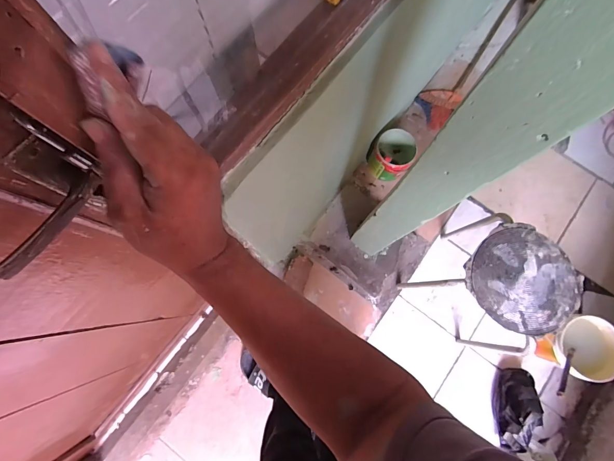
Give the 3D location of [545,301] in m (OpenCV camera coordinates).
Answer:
(0.603, 0.177, 0.810)

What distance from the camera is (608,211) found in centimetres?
136.7

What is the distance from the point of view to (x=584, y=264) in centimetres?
139.1

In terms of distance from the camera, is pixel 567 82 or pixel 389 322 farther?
pixel 389 322

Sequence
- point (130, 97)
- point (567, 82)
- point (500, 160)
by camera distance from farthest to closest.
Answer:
point (500, 160) → point (567, 82) → point (130, 97)

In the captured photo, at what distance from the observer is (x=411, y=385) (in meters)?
0.285

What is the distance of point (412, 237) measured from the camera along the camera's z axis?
128.9cm

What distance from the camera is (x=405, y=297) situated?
1.286m

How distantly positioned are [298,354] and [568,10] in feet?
1.075

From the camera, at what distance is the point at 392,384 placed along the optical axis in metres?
0.275

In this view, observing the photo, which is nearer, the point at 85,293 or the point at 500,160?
the point at 500,160

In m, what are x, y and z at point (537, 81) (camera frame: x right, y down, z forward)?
(0.204, -0.132, 0.277)

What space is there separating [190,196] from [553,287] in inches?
37.30

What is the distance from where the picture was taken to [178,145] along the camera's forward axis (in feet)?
0.678

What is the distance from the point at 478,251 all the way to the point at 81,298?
2.857ft

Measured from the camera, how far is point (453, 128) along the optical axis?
1.277 ft

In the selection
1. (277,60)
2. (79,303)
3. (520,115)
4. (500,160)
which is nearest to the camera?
(520,115)

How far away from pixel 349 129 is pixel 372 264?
0.616 m

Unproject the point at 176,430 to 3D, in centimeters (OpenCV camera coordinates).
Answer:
(-46.0, 70.3, 117.1)

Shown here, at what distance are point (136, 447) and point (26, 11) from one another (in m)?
1.388

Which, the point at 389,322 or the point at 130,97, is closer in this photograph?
the point at 130,97

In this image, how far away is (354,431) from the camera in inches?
10.80

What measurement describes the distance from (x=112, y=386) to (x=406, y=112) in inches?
63.48
